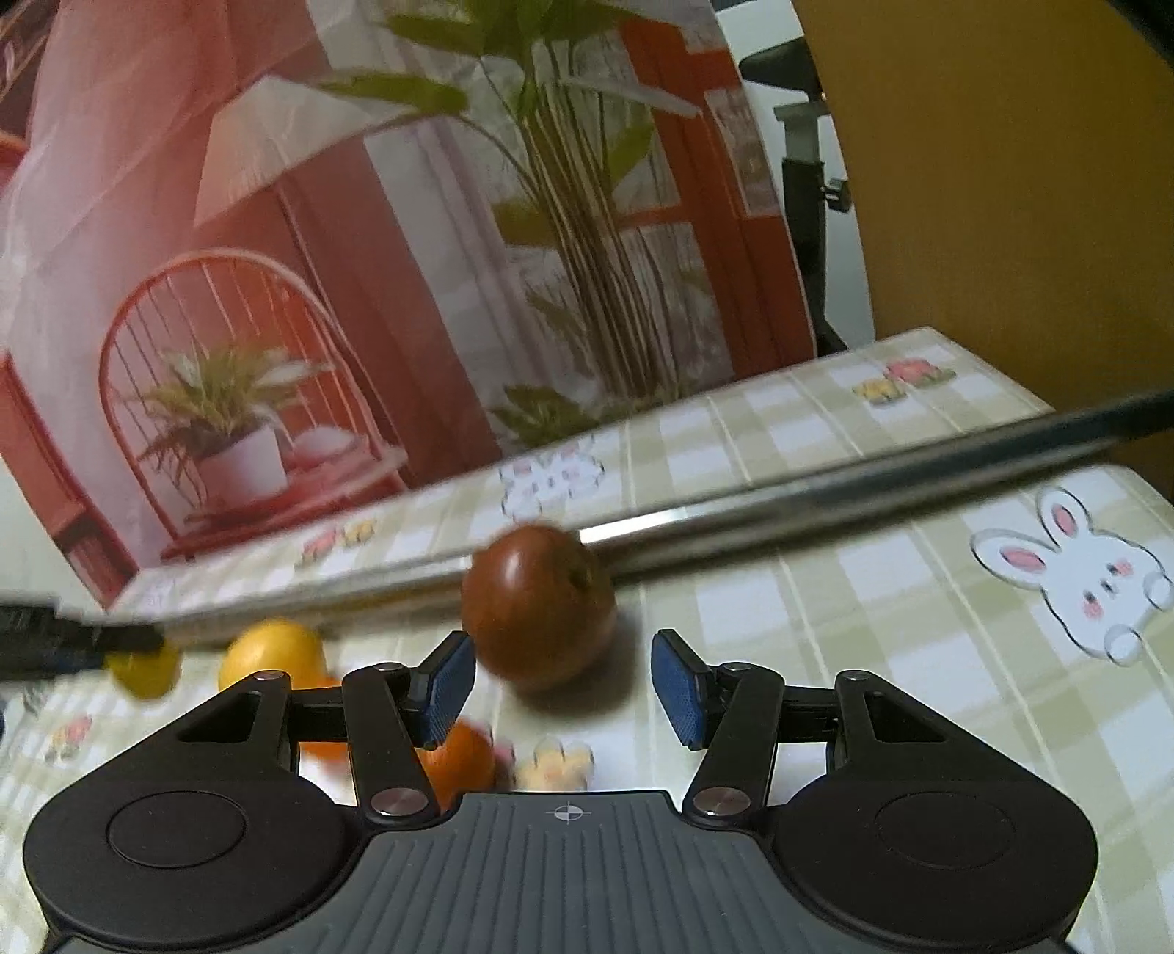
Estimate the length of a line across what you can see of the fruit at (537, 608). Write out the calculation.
Physical size ≈ 5.9 cm
Edges: (496, 540), (577, 675)
Size in pixels = √((577 - 496)² + (675 - 540)²) = 157 px
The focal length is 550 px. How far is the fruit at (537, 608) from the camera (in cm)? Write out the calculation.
Depth = focal length · physical size / size in pixels = 550 · 5.9 / 157 = 20.7 cm
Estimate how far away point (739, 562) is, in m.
0.236
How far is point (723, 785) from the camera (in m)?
0.061
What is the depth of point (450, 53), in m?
0.390
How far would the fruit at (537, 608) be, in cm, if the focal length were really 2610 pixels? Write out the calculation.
Depth = focal length · physical size / size in pixels = 2610 · 5.9 / 157 = 98.1 cm
